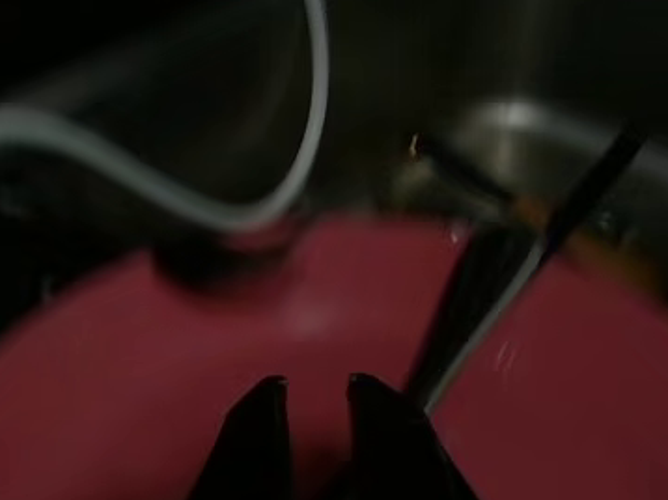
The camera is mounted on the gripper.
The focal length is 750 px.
Depth of the surface at (347, 353) from the viewer? Reply in plain English. The estimated depth of the surface at (347, 353) from the camera is 0.221 meters.
how far is the surface at (336, 250) from the surface at (347, 353) in real life
Reply in plain English. The surface at (347, 353) and the surface at (336, 250) are 0.036 meters apart.
I need to know: is the surface at (577, 452) nearer the camera than the surface at (237, 295) is? (yes/no) yes
Camera distance of the surface at (336, 250)? Reply in plain English. From where the picture was taken, the surface at (336, 250) is about 0.239 meters away.
How far away from the viewer does the surface at (402, 353) sit? Reply in plain English. By my estimate, the surface at (402, 353) is 0.219 meters from the camera.
How far away from the viewer does the surface at (267, 262) sit? Reply in plain English. Looking through the camera, the surface at (267, 262) is about 0.233 meters away.
What is the distance between the camera and the surface at (32, 416)? Reply in plain English. By my estimate, the surface at (32, 416) is 0.192 meters from the camera.
